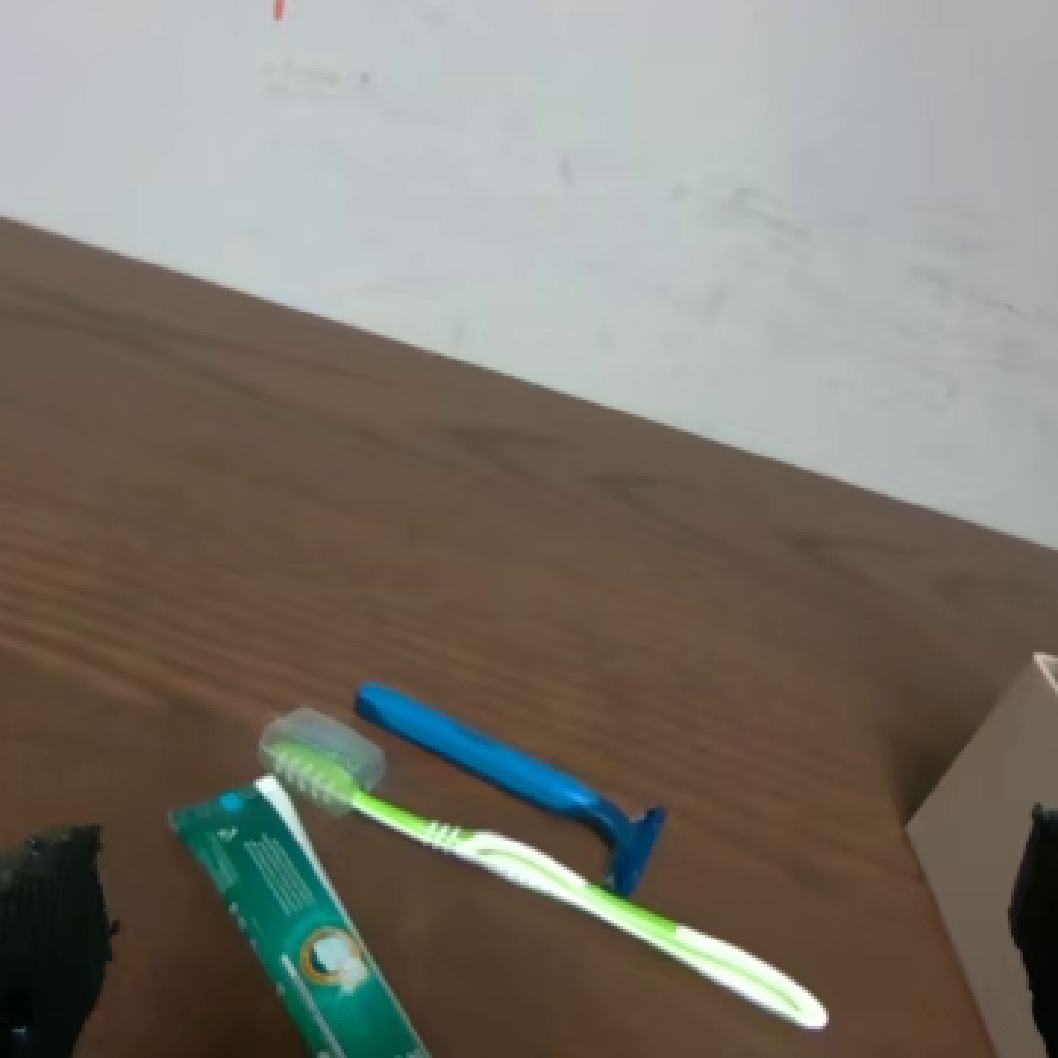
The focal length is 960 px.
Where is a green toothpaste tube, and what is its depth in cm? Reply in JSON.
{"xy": [245, 836], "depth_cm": 27.0}
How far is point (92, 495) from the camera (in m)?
0.393
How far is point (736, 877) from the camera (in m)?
0.326
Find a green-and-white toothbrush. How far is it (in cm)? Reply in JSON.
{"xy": [310, 768], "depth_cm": 29.6}
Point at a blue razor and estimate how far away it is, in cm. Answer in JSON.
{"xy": [395, 709], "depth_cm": 32.9}
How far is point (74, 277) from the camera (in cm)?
55.5
